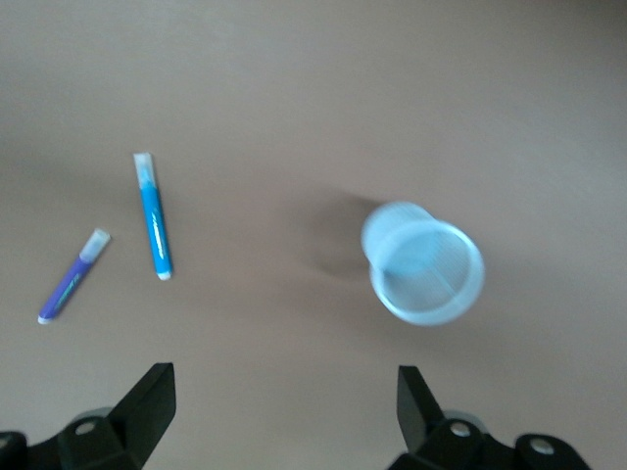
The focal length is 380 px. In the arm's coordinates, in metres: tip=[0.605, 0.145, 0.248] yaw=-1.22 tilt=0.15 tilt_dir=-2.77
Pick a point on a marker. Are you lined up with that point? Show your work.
Marker: pixel (99, 239)
Spot straight below the gripper: (302, 230)
Offset right in the image ≈ -0.216 m
Offset up in the image ≈ -0.005 m
Image right, in the arm's axes = (cos(yaw), sin(yaw)) = (cos(-1.22), sin(-1.22)) = (0.344, -0.939)
Image up, in the arm's axes = (-sin(yaw), cos(yaw)) = (0.939, 0.344)
Move = offset right × image right + offset up × image up = -0.216 × (0.344, -0.939) + (-0.005) × (0.939, 0.344) = (-0.079, 0.201) m
Goal = tip + move = (0.605, 0.145) + (-0.079, 0.201) = (0.526, 0.346) m
Length of the move = √((-0.079)² + 0.201²) = 0.216 m
Lined up (within 0.02 m)? 0.216 ≥ 0.02, so no
